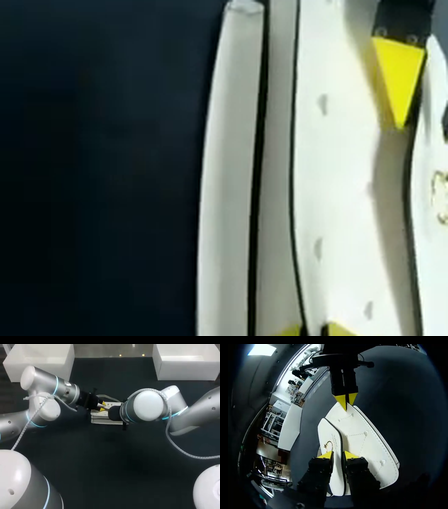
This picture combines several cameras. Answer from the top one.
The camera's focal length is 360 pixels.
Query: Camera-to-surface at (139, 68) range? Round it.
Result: 6 inches
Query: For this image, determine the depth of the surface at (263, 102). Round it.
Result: 6 inches
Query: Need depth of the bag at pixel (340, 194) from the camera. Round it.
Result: 5 inches
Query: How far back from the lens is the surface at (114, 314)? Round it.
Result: 5 inches
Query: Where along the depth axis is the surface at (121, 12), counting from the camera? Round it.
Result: 6 inches
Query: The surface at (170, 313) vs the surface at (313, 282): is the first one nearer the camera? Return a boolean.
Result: False
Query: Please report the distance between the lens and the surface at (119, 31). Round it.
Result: 6 inches
